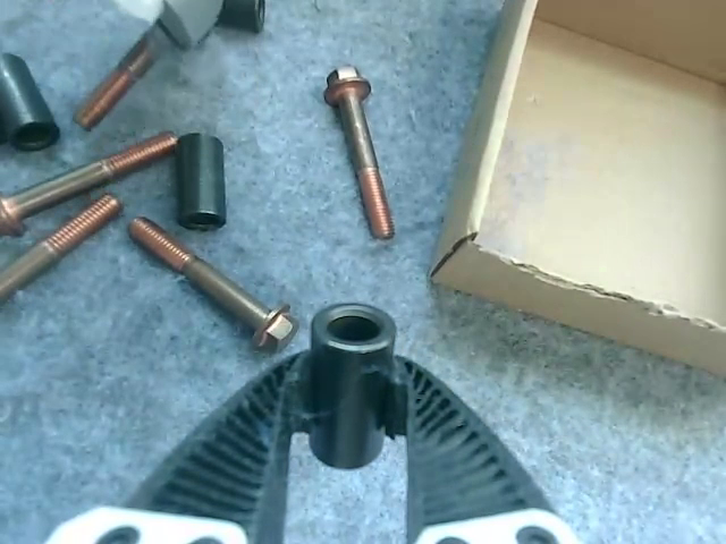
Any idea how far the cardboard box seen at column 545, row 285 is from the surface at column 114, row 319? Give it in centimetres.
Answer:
15.4 cm.
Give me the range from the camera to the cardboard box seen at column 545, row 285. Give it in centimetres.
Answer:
17.1 cm.
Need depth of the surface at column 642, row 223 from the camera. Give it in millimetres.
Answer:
231 mm.
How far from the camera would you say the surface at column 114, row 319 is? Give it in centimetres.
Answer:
18.8 cm.
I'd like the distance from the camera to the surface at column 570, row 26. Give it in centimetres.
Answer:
25.5 cm.
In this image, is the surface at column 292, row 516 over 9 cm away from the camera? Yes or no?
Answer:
Yes.
